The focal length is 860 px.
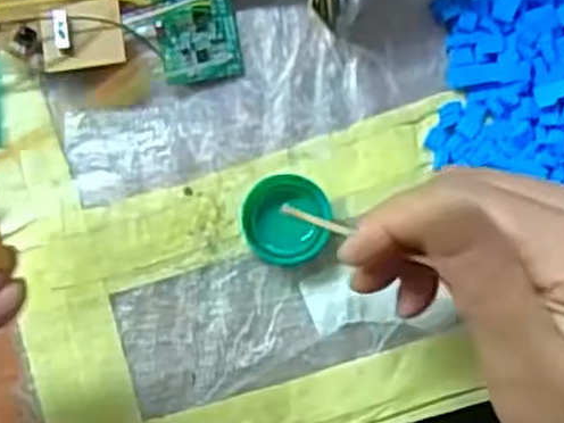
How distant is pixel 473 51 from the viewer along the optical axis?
33.5 cm

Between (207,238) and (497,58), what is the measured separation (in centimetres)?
13.0

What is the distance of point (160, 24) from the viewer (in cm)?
32.0

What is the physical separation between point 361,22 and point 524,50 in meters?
0.063

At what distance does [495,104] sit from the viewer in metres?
0.332

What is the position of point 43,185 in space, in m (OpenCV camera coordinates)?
(-0.089, -0.010, 0.319)

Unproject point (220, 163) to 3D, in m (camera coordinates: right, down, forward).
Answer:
(-0.024, -0.018, 0.324)

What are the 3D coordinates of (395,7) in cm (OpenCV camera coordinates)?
(4.4, -8.0, 34.2)

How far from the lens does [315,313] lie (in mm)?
321

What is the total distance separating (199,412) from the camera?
312mm

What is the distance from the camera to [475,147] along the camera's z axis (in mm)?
328

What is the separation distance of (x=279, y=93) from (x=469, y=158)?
0.076m

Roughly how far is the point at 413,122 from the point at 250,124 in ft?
0.206

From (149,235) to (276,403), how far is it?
78 millimetres

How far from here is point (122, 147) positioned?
0.324m

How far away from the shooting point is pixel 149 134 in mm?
325

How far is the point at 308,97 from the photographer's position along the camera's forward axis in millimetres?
332

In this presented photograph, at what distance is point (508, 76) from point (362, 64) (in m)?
0.056
